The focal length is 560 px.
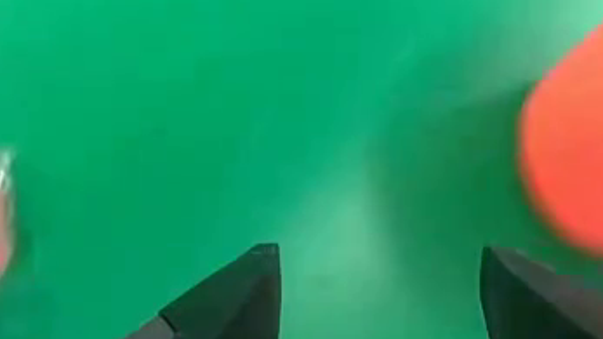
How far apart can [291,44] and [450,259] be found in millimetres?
140

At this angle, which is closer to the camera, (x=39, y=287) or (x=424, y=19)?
(x=39, y=287)

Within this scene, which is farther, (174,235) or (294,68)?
(294,68)

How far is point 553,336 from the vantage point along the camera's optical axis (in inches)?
2.99

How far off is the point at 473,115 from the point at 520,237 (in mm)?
72

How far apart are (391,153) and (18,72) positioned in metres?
0.18

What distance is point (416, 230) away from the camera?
290 mm

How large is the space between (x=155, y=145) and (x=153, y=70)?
0.122 feet

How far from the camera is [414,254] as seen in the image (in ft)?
0.94

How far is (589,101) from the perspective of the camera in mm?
226

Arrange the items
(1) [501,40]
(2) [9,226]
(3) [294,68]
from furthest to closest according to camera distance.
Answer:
(1) [501,40] → (3) [294,68] → (2) [9,226]

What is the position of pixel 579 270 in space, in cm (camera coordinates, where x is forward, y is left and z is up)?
(30.3, -15.5, -5.6)

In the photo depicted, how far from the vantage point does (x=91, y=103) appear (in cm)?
27.0

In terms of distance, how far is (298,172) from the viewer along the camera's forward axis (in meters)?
0.28

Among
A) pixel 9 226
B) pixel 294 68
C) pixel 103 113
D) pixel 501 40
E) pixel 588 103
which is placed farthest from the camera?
pixel 501 40

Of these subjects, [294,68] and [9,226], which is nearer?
[9,226]

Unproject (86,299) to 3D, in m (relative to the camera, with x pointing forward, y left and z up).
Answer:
(0.254, 0.095, -0.058)

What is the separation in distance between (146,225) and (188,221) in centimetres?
1.9

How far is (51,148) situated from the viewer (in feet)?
0.86

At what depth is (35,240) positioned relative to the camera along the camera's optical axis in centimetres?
25.4

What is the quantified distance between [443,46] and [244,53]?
11.2cm

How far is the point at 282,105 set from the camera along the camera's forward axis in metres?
0.29

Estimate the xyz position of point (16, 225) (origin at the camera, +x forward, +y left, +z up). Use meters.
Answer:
(0.254, 0.125, -0.025)
